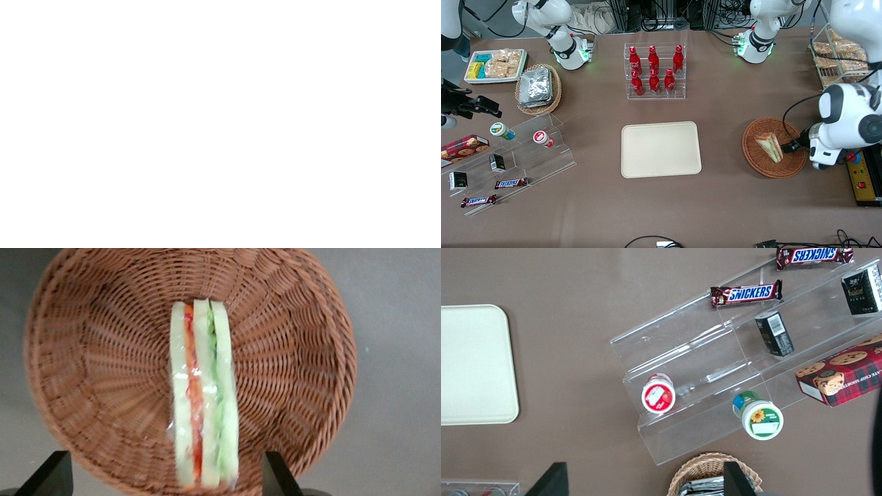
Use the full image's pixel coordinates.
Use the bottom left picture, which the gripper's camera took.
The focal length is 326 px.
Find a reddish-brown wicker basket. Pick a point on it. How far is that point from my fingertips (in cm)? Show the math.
Where the fingertips would meet: pixel (170, 456), depth ≈ 16.3 cm
Reddish-brown wicker basket: pixel (92, 348), depth ≈ 33.3 cm
Ahead = object depth - fingertip depth = 33.3 - 16.3 = 17.0 cm
Right of the fingertips ≈ -9.2 cm
Down from the fingertips ≈ -5.6 cm
Total distance = √(ahead² + right² + down²) = √(17.0² + (-9.2)² + (-5.6)²) = 20.1 cm
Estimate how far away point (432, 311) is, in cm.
30.0
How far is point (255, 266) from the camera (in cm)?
28.4
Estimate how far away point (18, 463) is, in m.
0.410
